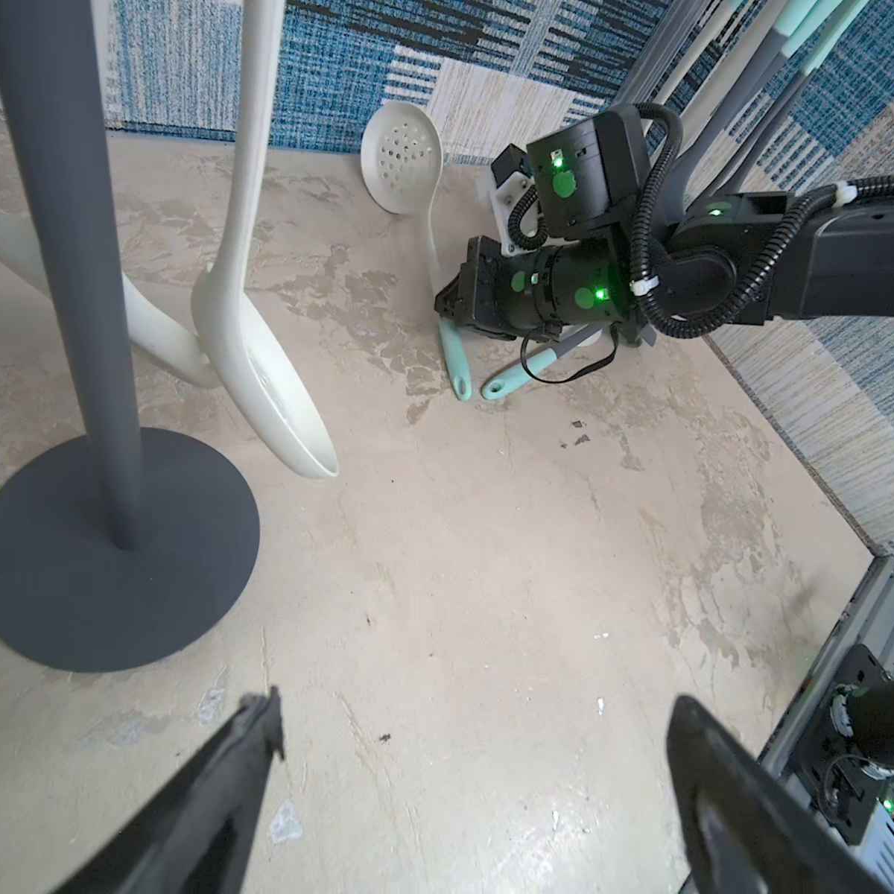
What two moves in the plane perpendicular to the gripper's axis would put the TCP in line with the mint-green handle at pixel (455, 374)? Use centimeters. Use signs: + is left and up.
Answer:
(+1.7, -7.9)
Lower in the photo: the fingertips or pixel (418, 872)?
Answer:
pixel (418, 872)
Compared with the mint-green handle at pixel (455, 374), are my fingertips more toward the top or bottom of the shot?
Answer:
bottom
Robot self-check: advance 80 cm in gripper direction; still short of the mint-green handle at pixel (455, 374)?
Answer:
no
